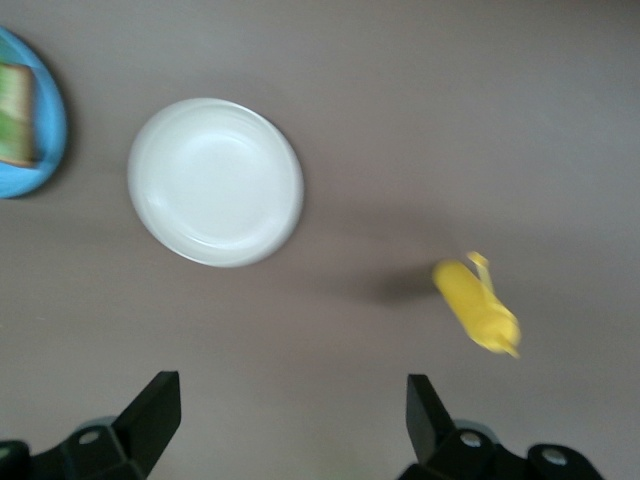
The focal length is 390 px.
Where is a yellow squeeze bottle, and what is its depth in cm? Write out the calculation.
Position in the image: (478, 306)
Edges: (459, 320), (499, 300)
Size in pixels = sqrt((499 - 459)^2 + (320 - 300)^2) = 45 px
Physical size ≈ 4.7 cm
Depth = focal length * physical size / size in pixels = 390 * 4.7 / 45 = 40.7 cm
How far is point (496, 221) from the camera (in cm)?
50.1
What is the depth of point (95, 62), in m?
0.445
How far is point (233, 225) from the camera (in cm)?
49.6
